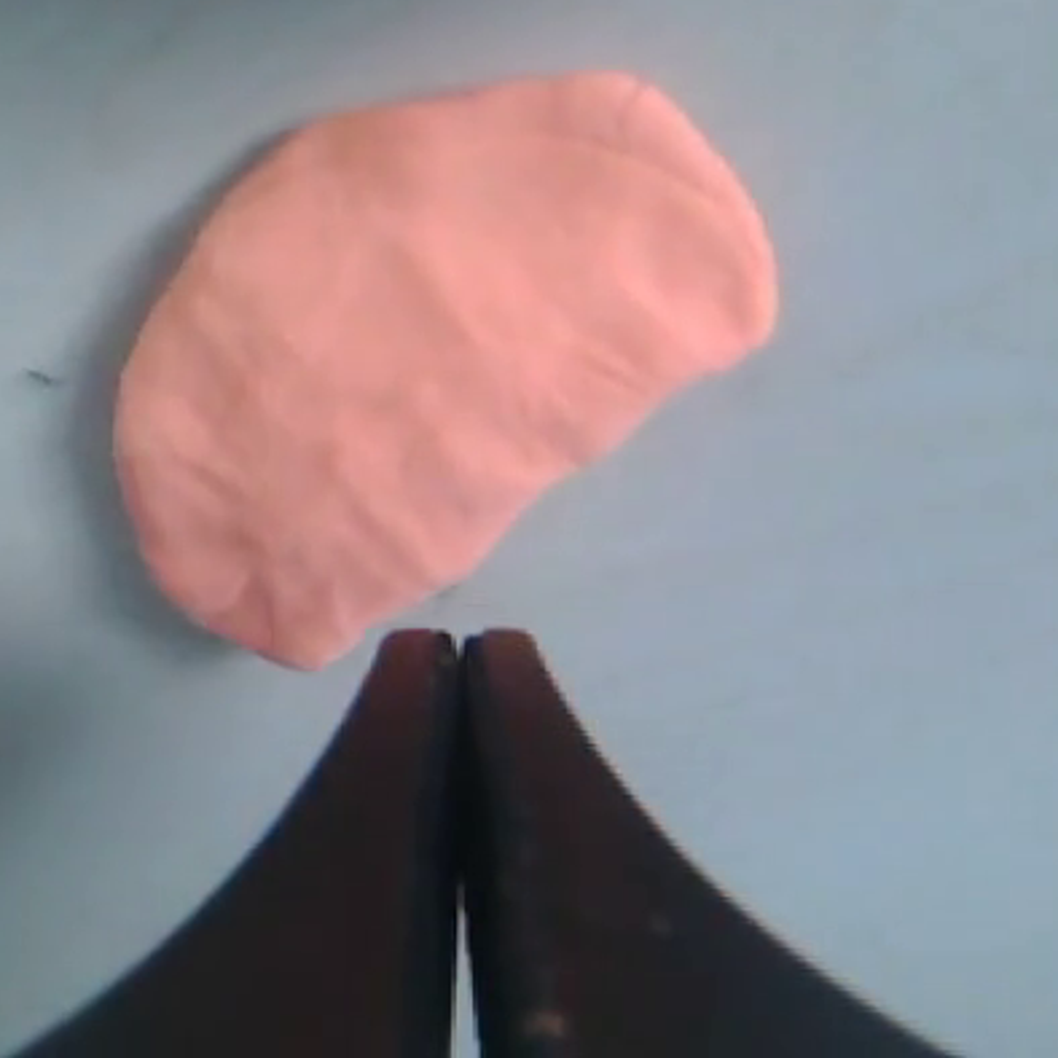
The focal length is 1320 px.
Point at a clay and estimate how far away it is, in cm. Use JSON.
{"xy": [447, 294], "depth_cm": 12.9}
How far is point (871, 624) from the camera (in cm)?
16.1
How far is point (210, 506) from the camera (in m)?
0.142
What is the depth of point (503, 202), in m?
0.126
